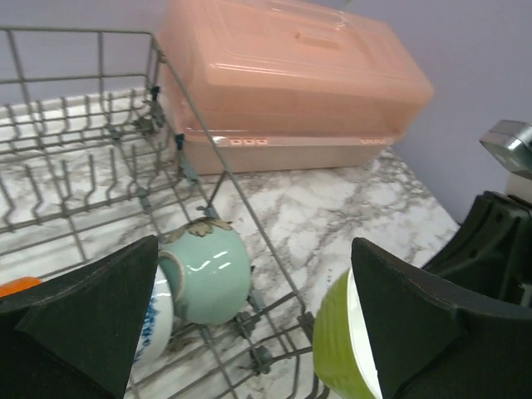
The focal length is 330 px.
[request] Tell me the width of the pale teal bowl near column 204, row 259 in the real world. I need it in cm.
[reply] 8.2 cm
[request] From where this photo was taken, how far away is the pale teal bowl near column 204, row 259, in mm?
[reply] 320 mm
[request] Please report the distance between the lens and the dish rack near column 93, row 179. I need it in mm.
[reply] 442 mm
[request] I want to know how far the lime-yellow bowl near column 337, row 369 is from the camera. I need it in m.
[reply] 0.206 m
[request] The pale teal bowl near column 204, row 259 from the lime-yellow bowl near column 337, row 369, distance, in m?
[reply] 0.164 m
